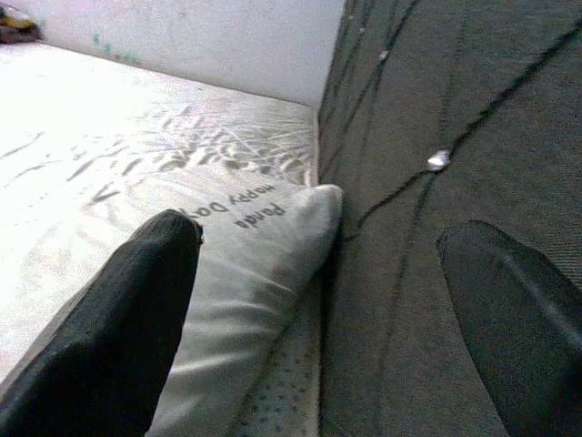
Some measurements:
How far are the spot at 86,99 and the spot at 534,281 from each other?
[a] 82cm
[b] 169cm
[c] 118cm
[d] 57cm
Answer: c
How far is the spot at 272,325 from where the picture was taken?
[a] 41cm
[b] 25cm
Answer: a
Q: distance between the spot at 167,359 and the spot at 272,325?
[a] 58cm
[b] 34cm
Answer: b
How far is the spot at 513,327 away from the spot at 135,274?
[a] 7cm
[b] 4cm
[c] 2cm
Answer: a
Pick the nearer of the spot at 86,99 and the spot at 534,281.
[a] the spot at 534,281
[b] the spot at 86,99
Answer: a
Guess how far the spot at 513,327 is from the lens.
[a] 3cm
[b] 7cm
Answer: b
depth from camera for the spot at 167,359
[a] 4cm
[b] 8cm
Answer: b
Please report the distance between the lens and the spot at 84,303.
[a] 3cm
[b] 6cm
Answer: b
